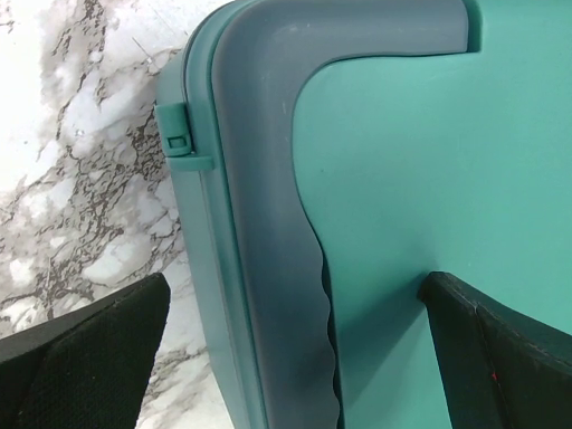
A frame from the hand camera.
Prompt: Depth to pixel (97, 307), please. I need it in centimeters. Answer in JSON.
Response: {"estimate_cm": 11.0}

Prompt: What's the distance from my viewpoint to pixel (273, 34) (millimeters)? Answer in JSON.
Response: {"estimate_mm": 108}

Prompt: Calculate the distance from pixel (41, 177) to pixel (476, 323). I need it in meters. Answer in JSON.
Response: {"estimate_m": 0.222}

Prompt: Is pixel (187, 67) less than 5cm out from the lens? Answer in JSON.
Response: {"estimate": false}

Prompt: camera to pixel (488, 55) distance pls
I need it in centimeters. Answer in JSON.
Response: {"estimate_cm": 13.2}

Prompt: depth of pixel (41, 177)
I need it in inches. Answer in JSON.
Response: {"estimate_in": 9.2}

